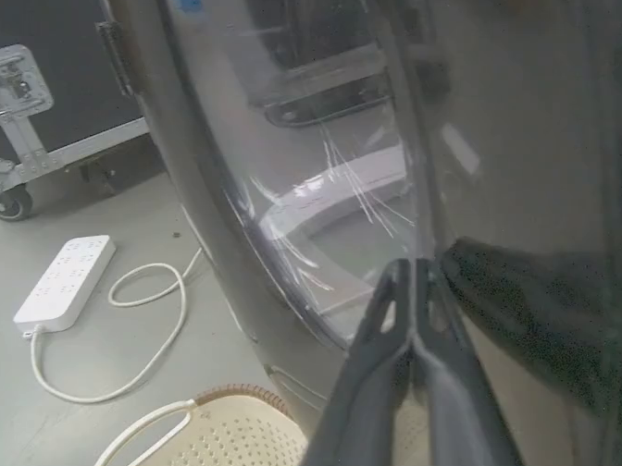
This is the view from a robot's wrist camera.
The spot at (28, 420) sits 0.739 m from the camera.
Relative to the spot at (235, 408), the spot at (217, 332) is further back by 0.286 m.
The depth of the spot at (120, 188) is 1.296 m.
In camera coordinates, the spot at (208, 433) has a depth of 0.533 m.
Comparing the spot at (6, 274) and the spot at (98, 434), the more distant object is the spot at (6, 274).
